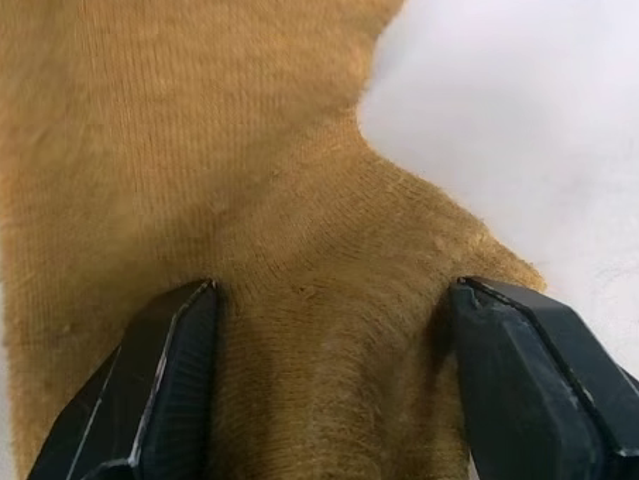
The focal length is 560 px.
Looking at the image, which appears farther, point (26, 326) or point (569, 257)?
point (569, 257)

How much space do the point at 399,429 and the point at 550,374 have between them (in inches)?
1.03

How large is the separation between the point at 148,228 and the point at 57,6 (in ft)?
0.130

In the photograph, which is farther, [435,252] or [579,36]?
[579,36]

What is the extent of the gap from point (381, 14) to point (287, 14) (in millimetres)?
29

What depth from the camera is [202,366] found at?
0.082 meters

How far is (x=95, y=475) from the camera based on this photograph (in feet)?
0.189

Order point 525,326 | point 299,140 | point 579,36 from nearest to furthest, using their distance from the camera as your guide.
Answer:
point 525,326, point 299,140, point 579,36

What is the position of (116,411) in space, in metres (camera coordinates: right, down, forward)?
(-0.024, 0.020, 0.064)

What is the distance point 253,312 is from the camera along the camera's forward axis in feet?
0.314

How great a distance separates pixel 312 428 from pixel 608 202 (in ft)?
0.312

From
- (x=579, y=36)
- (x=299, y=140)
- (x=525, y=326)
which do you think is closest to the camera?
(x=525, y=326)

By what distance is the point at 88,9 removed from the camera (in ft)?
0.295

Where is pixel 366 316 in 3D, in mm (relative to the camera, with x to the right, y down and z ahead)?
(7, 12, 87)

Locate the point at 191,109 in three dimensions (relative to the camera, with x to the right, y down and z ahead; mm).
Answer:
(-23, -24, 99)

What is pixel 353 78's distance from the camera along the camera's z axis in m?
0.120

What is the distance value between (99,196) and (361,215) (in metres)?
0.046

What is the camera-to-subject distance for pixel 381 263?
95mm

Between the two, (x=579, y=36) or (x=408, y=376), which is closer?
(x=408, y=376)

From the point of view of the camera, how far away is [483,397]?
7.9 centimetres

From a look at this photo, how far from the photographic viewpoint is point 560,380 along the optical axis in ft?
0.221

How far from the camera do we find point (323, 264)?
0.097 metres

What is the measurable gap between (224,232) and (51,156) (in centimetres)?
3.3
